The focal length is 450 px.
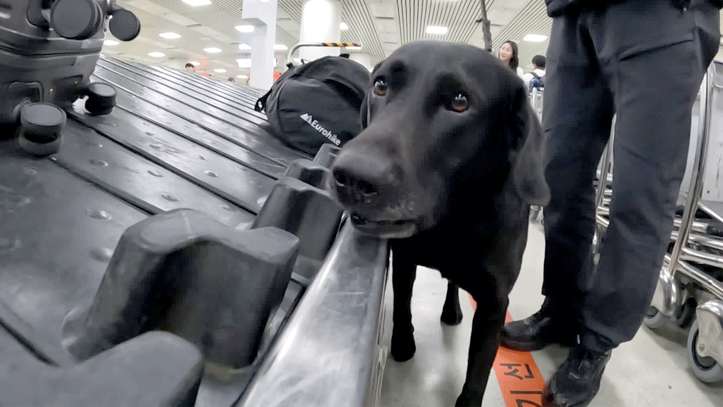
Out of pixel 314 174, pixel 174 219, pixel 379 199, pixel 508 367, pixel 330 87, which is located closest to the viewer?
pixel 174 219

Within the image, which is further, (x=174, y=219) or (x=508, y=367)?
(x=508, y=367)

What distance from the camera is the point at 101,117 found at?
4.40ft

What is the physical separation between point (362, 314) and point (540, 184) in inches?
25.9

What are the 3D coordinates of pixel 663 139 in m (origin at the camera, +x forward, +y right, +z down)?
(1.16, 0.78, -0.17)

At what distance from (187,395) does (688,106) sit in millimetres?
1338

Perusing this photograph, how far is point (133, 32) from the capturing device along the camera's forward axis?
3.62ft

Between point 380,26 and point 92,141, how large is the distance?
13390 mm

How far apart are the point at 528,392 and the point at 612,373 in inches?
15.0

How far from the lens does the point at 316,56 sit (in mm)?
9156

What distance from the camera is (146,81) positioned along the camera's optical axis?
256 cm

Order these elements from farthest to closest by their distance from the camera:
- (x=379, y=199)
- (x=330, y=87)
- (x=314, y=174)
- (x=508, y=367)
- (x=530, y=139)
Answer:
(x=330, y=87)
(x=508, y=367)
(x=314, y=174)
(x=530, y=139)
(x=379, y=199)

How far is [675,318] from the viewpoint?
6.01 feet

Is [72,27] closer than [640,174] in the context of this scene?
Yes

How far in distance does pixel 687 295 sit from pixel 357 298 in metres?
1.84

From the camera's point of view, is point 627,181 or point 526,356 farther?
point 526,356

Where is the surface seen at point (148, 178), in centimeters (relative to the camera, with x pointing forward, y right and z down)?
(102, -49, -6)

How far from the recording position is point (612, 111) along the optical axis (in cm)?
142

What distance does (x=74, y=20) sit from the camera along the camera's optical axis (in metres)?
0.84

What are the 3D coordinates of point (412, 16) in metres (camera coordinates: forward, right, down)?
(12.06, 1.38, -5.07)

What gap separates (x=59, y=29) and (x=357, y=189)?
631 mm

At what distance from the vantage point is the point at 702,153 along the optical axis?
66.5 inches

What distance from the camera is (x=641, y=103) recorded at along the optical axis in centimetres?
116
